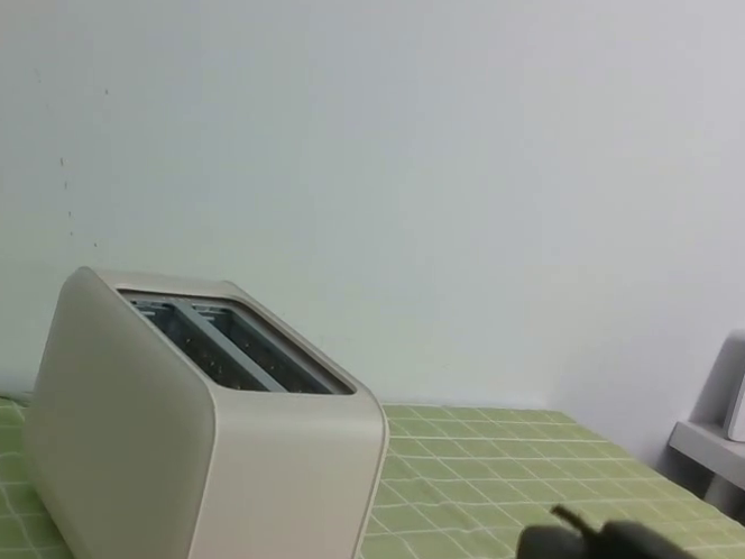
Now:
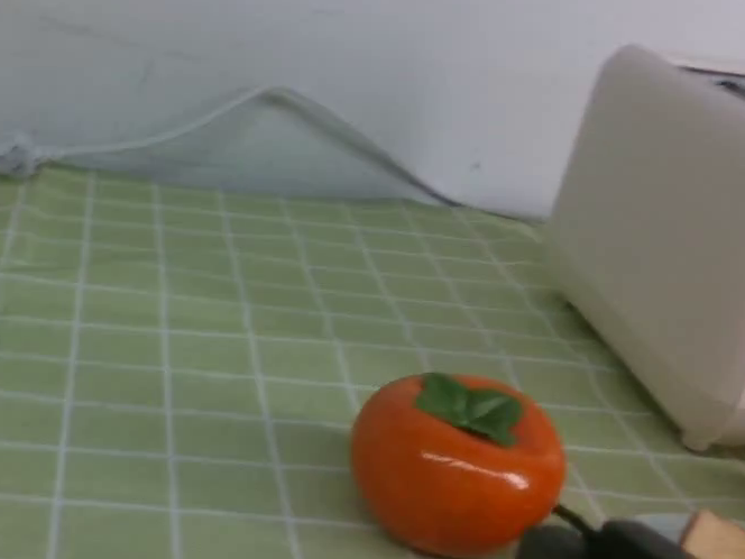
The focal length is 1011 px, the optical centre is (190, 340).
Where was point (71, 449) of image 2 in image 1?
out of view
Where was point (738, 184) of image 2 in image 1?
[157, 431]
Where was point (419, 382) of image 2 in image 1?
out of view
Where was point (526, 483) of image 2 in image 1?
out of view
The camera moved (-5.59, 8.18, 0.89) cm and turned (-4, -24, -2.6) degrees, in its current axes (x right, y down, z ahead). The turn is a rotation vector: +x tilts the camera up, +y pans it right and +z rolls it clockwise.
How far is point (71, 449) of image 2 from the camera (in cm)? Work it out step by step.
In image 1: out of view, so can't triangulate
Estimated depth ≈ 41.9 cm
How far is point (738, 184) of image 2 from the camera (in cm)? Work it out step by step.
In image 1: (157, 431)
Lens distortion: small
With the camera's turn undone = (157, 431) rotated by (4, 24, 2.6) degrees = (597, 372)
Shift in y = 372 - 184 = 188 px
Pixels from centre = 372 - 340 = 32 px
Depth = (focal length * move down - pixels from centre * move ahead) / shift = (1011 * 8.18 - 32 * 0.89) / 188 = (8269.98 - 28.48) / 188 = 8241.5 / 188 = 43.8 cm
